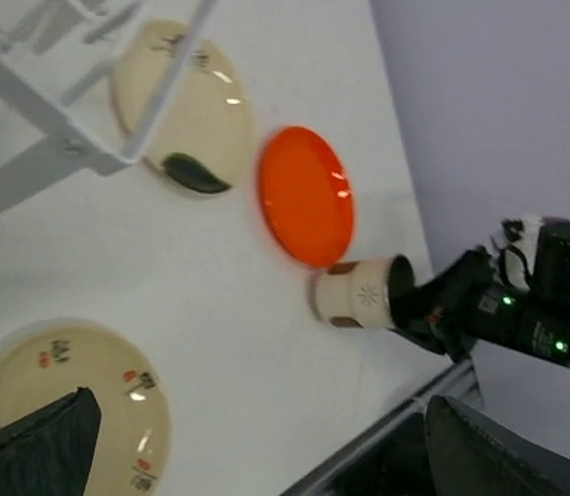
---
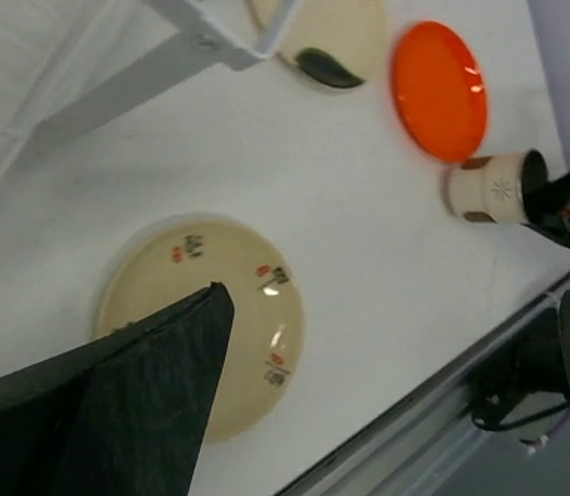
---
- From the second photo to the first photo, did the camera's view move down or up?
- up
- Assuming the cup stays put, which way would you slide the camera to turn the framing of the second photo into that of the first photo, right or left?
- right
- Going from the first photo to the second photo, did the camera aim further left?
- yes
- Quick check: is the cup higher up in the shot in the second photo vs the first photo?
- yes
